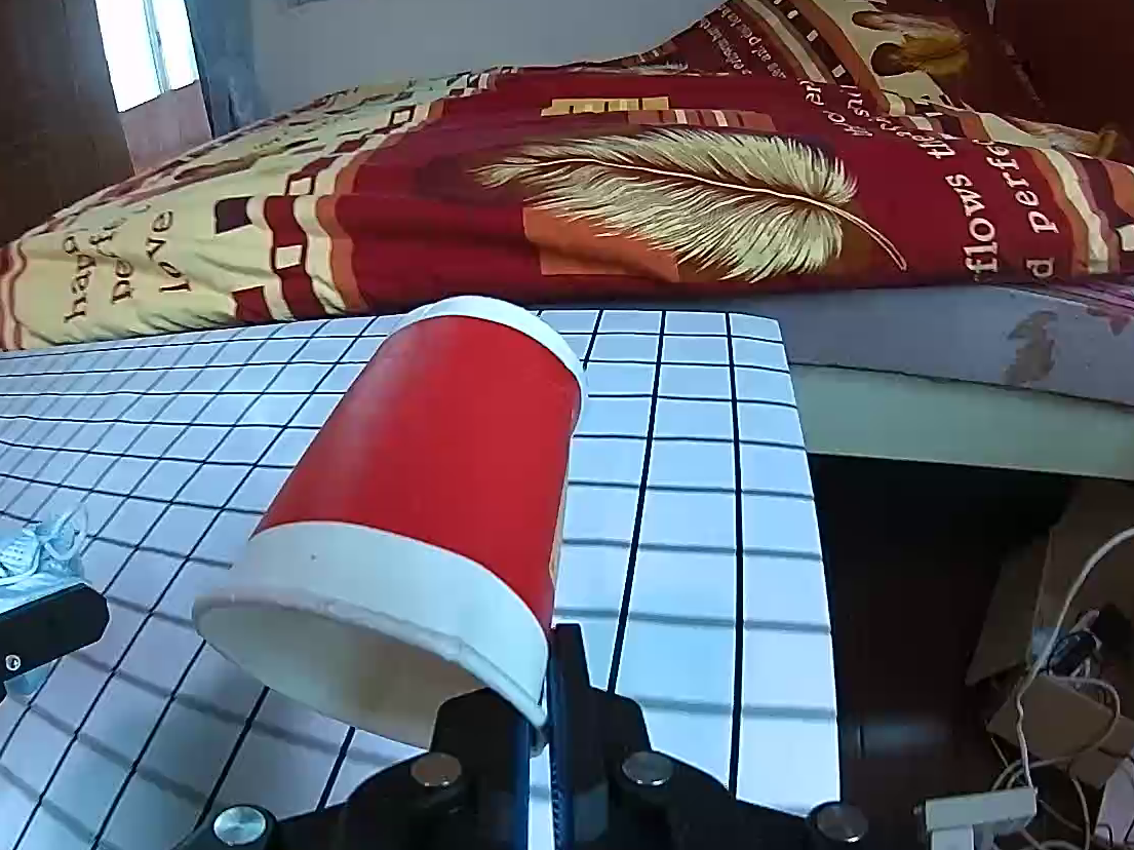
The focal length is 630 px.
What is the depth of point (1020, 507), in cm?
74.3
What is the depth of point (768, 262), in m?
0.420
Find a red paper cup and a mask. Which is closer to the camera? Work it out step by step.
Red paper cup: pixel (442, 493), depth ~ 10.3 cm
Mask: pixel (22, 559), depth ~ 14.5 cm
Comparison: 10.3 < 14.5
Answer: red paper cup
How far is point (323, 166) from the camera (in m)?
0.557
